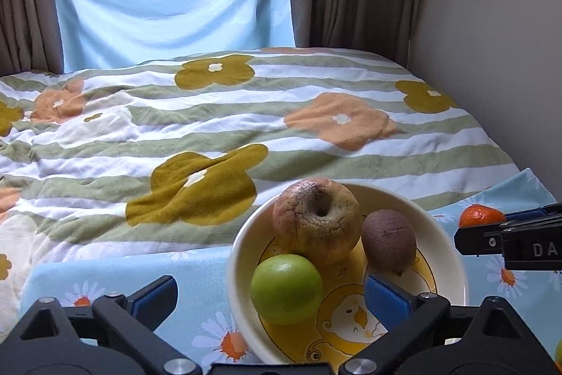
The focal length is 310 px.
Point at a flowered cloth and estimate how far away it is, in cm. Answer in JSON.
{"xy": [110, 277], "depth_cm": 25.5}
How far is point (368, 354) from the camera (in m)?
0.066
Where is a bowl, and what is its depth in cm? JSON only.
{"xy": [445, 253], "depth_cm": 24.1}
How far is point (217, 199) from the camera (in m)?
0.552
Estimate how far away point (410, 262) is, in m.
0.237
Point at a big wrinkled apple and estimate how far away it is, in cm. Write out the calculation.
Location: (316, 221)
Edges: (272, 209), (361, 233)
Size in pixels = √((361 − 272)² + (233 − 209)²) = 92 px
Actual size ≈ 7.2 cm
Depth = focal length × actual size ÷ size in pixels = 310 × 7.2 ÷ 92 = 24.3 cm
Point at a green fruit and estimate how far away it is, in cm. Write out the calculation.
Location: (287, 289)
Edges: (249, 290), (323, 290)
Size in pixels = 323 − 249 = 74 px
Actual size ≈ 5.1 cm
Depth = focal length × actual size ÷ size in pixels = 310 × 5.1 ÷ 74 = 21.4 cm
